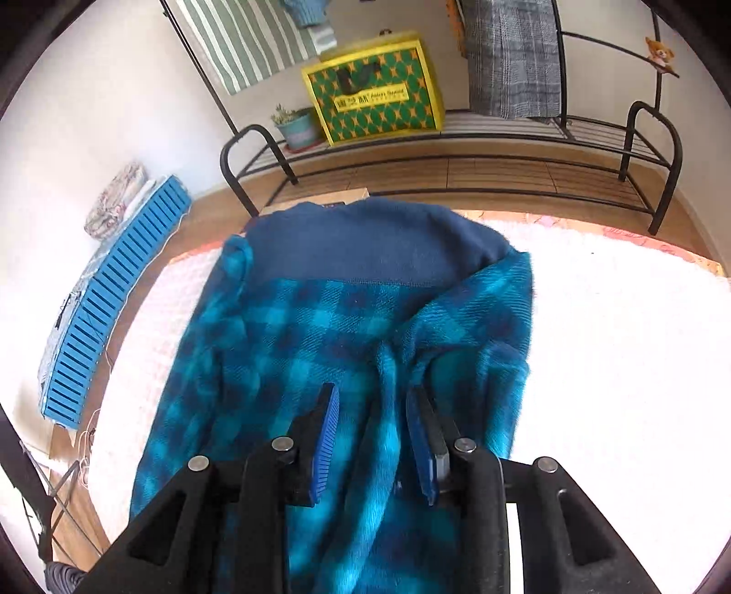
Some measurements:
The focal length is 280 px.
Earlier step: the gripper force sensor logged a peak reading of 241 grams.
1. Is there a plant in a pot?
Yes, there is
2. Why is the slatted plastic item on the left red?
It isn't red; the slatted plastic item on the left is blue.
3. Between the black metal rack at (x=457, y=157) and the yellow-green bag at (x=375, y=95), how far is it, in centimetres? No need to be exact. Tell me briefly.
approx 45 cm
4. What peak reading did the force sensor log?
The force sensor logged a peak of 241 grams.
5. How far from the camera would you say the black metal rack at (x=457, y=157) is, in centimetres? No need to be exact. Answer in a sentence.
I'd say 88 cm.
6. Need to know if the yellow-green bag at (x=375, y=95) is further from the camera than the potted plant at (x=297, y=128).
No
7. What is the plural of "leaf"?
Leaves
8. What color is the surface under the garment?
Mostly white
